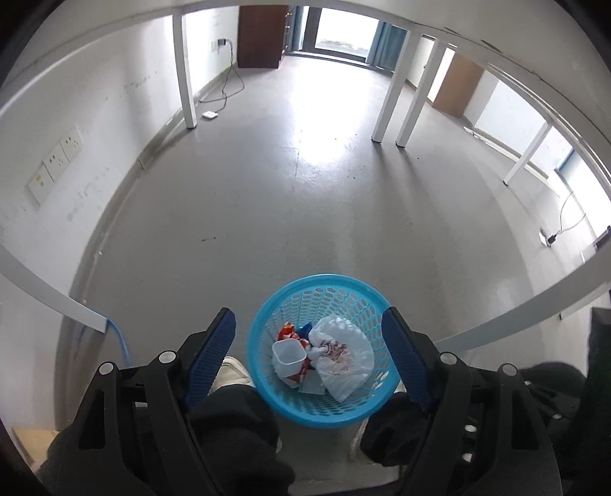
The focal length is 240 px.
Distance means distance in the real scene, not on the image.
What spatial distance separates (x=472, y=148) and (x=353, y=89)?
1.102 metres

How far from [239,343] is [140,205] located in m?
0.655

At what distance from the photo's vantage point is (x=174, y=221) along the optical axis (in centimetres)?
71.5

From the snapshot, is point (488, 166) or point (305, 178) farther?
point (488, 166)

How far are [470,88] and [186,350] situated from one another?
2.705 metres

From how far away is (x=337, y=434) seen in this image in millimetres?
455

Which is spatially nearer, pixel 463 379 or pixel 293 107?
pixel 463 379

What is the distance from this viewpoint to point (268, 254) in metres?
0.699

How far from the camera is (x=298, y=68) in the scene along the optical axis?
1.760m

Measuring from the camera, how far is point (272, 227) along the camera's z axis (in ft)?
2.465

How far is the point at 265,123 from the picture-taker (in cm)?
108.8

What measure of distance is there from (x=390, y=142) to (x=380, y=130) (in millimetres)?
132

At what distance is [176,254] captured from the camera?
654 mm

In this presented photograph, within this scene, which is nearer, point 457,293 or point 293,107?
point 457,293

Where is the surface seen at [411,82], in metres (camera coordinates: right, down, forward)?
(1.321, -2.170, 2.186)

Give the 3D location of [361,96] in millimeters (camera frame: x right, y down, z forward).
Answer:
(413, -1213, 1496)

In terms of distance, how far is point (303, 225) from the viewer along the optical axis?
0.774 m

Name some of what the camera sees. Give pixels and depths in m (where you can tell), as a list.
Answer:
- white square cup (288, 359): 0.438 m
- blue perforated basket (290, 410): 0.289 m
- red printed wrapper (286, 333): 0.484 m
- small white box (209, 115): 1.086 m
- crumpled clear plastic bag (344, 357)
